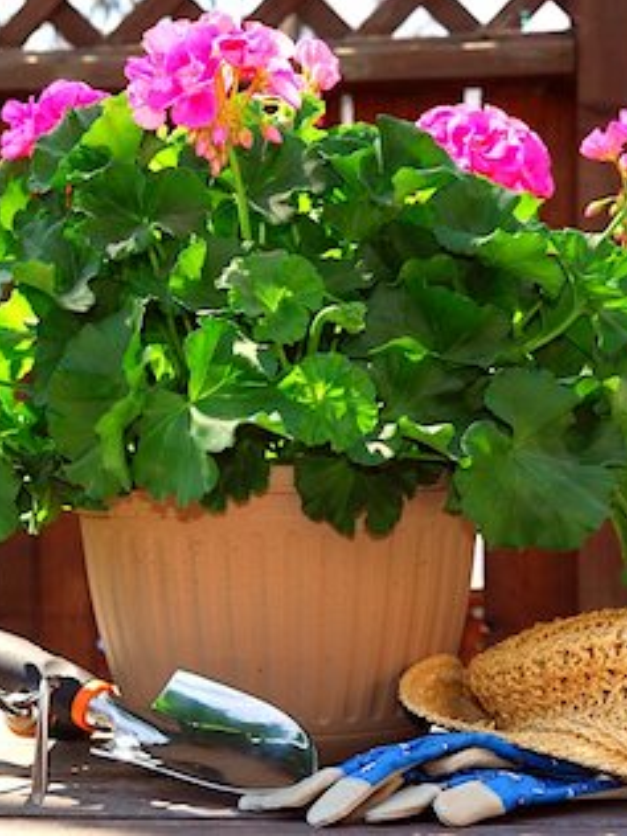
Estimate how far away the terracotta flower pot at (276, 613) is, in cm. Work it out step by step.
Endpoints: (91, 606), (468, 606)
True span ≈ 32.0 cm
Span in the image = 468 − 91 = 377 px
Focal length ≈ 3370 px
Depth = focal length × true span ÷ span in the image = 3370 × 32.0 ÷ 377 = 286.0 cm
